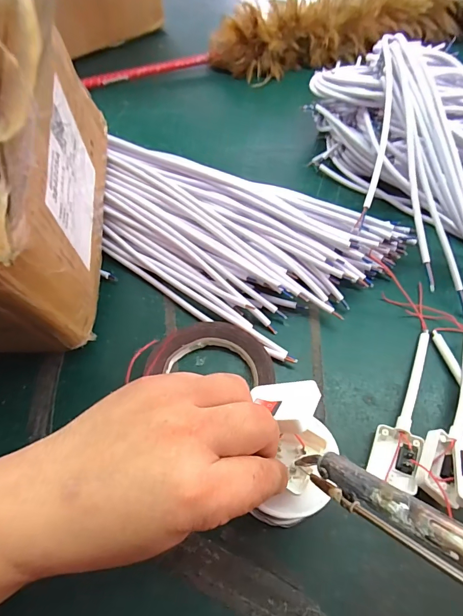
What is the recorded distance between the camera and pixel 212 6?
2.697ft

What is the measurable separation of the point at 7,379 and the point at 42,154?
19.1 centimetres

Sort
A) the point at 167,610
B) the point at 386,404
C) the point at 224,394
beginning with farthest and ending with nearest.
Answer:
the point at 386,404 → the point at 167,610 → the point at 224,394

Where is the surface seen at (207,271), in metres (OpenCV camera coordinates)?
(-0.022, -0.035, 0.378)

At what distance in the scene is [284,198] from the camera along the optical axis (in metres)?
0.40

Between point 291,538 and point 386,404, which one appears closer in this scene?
point 291,538

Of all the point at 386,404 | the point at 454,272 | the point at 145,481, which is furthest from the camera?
the point at 454,272

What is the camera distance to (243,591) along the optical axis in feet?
0.81

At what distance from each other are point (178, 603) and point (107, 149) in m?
0.41

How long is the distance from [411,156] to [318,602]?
39.4cm

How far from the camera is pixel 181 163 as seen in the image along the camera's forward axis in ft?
1.40

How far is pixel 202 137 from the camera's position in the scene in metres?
0.54

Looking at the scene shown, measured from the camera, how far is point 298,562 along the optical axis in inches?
10.04

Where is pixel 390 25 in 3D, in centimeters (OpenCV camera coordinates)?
(25.5, -44.8, 62.1)

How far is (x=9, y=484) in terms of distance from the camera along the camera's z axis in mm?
165

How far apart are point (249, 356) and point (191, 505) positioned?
19.3 cm

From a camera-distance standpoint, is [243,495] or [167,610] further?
[167,610]

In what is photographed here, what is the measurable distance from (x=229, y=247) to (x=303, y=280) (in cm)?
8.0

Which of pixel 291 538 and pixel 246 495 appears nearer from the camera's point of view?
pixel 246 495

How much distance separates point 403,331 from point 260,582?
24.9cm

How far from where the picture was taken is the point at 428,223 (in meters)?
0.38

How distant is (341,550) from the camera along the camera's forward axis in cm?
25.8

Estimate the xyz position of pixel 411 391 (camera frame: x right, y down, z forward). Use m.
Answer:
(0.156, 0.073, 0.314)
